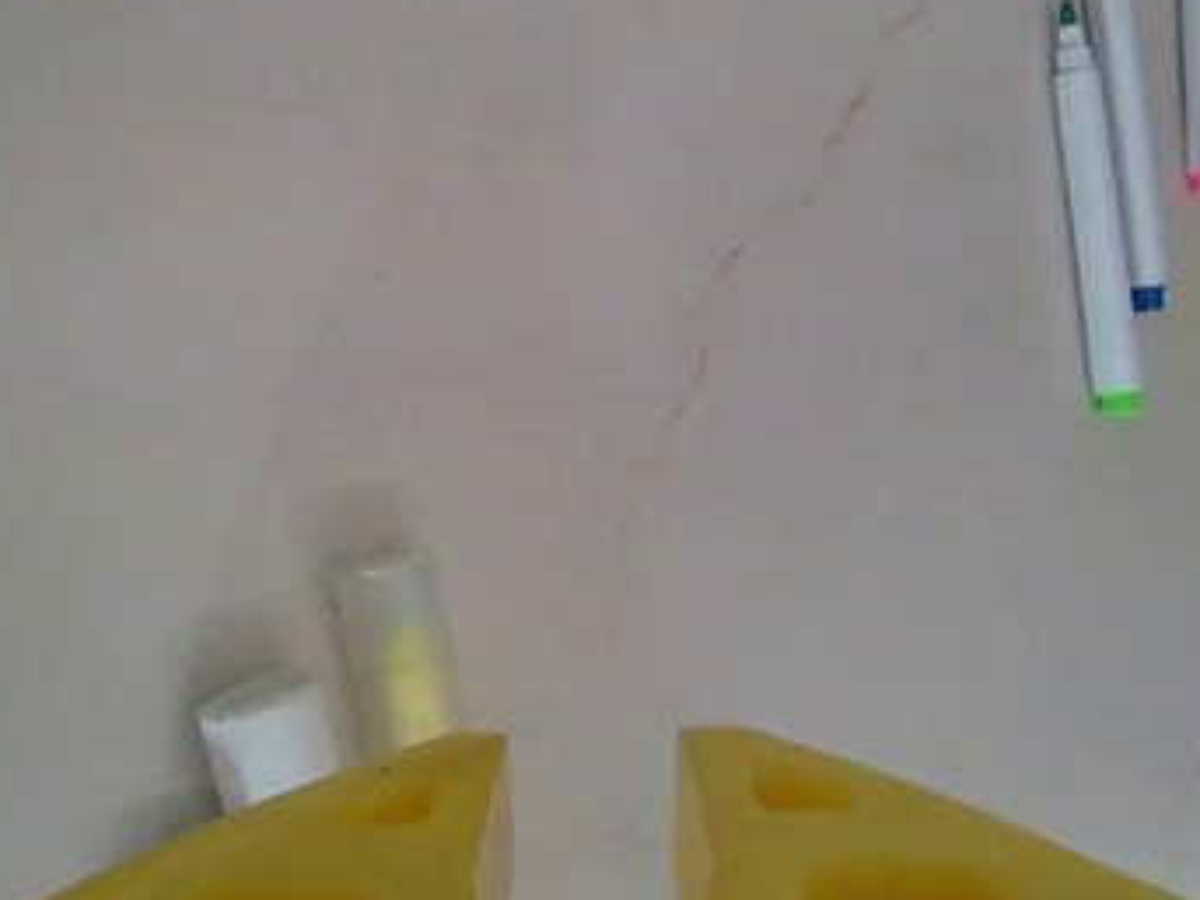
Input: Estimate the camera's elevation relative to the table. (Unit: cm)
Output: 19.3cm
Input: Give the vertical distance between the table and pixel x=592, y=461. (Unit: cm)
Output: 0.0cm
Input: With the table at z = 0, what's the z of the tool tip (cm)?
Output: 11.2cm
